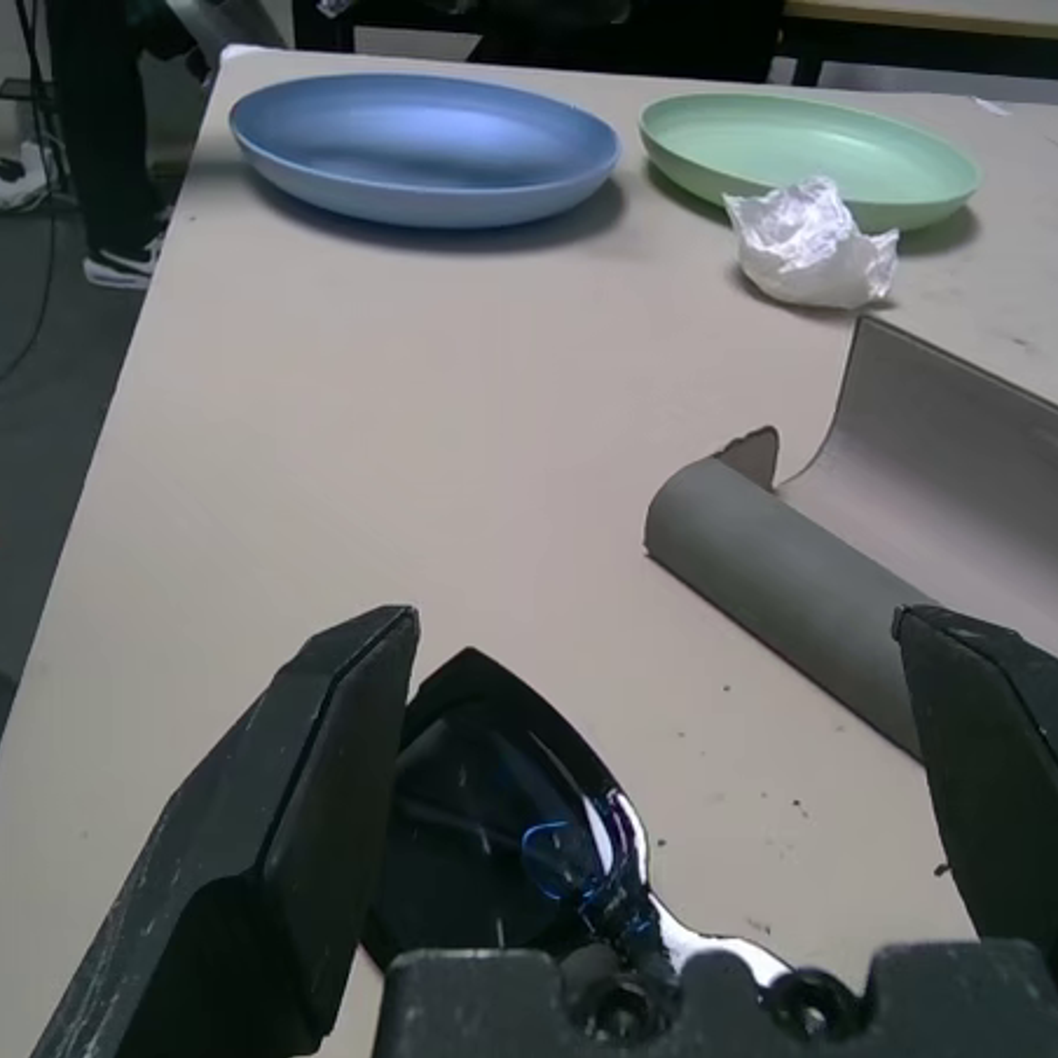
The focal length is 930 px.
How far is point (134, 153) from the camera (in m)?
1.958
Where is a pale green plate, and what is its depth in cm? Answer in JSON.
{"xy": [717, 141], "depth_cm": 56.4}
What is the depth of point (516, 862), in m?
0.168
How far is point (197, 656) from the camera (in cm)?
21.6
